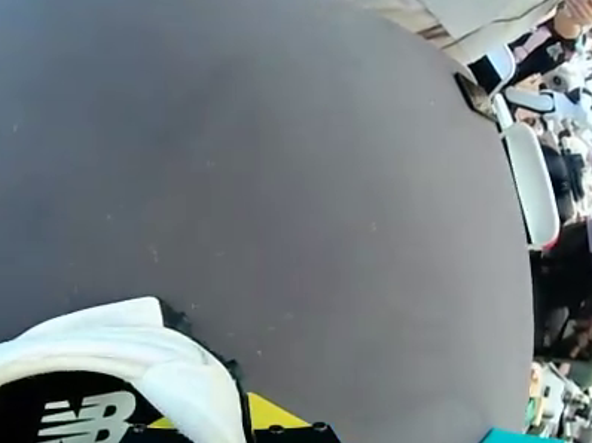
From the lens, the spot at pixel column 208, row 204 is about 18.9 centimetres away.
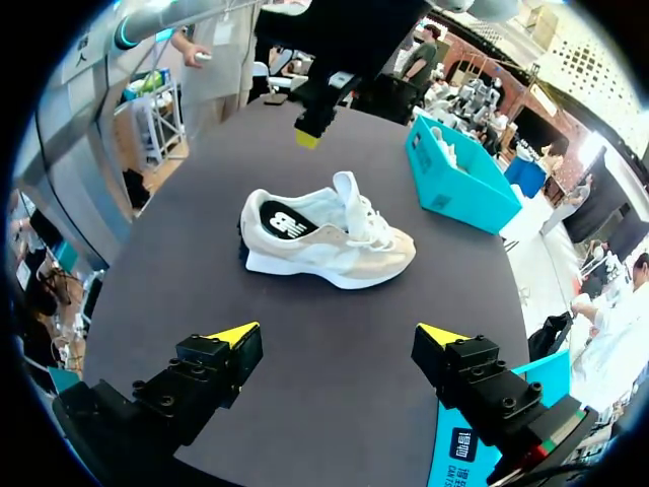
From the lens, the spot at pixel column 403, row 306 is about 34.8 centimetres away.
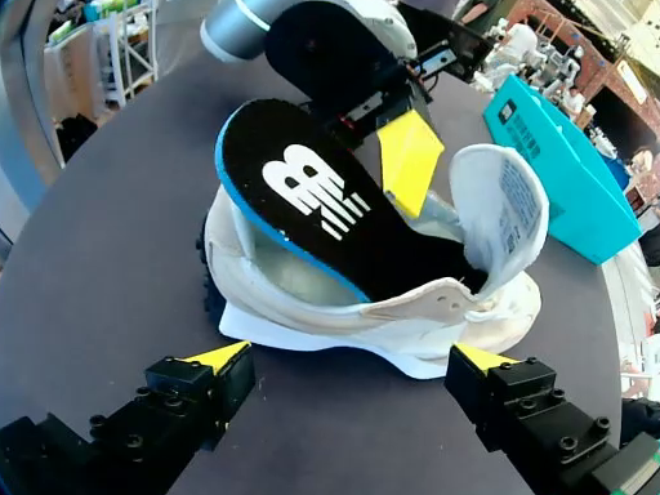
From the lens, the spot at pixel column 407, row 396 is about 19.0 centimetres away.
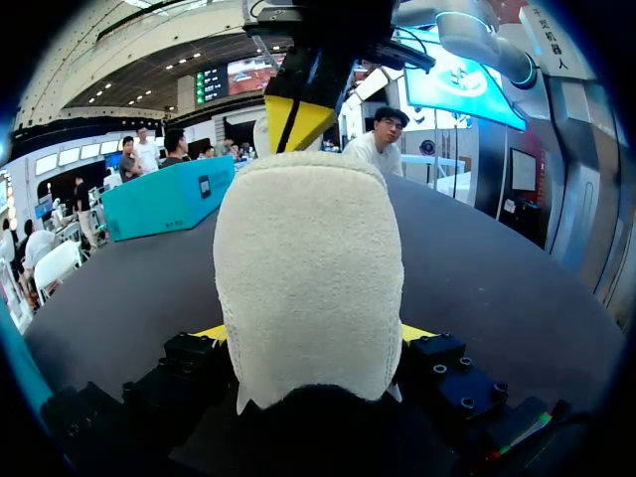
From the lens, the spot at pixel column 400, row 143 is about 430.6 centimetres away.
